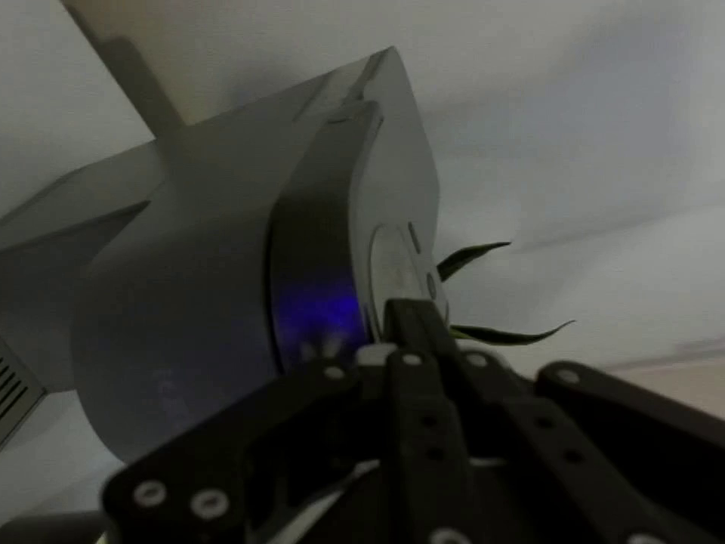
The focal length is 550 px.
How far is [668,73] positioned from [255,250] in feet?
2.120

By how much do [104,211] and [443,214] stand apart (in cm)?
59.6

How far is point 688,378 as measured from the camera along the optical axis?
0.946m

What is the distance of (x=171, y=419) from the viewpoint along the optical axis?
0.599ft

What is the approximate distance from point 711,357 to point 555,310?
9.90 inches

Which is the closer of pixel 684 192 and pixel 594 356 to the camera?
pixel 684 192

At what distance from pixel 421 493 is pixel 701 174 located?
78.3cm

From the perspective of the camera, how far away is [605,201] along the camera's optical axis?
767mm

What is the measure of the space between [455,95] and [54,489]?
59.8cm

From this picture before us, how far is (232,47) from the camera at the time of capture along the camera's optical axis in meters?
0.706

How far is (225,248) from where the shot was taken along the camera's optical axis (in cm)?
18.1

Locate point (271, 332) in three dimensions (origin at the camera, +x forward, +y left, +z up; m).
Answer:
(0.167, 0.028, -0.018)

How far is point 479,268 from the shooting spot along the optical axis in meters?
0.870

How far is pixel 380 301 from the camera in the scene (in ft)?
0.585

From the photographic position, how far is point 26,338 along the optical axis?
0.337 metres

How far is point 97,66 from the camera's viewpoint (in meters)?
0.507

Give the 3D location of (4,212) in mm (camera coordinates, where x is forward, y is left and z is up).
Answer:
(389, 263, 44)

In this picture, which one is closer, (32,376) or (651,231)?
(32,376)

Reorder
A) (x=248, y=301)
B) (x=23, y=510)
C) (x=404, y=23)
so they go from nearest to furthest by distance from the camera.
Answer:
(x=248, y=301), (x=23, y=510), (x=404, y=23)

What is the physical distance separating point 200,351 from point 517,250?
721 millimetres

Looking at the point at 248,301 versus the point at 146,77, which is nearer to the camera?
the point at 248,301

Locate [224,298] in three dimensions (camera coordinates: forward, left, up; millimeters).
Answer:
(173, 44, -8)

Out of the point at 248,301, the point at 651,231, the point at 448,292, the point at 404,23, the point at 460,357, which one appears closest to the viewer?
the point at 460,357
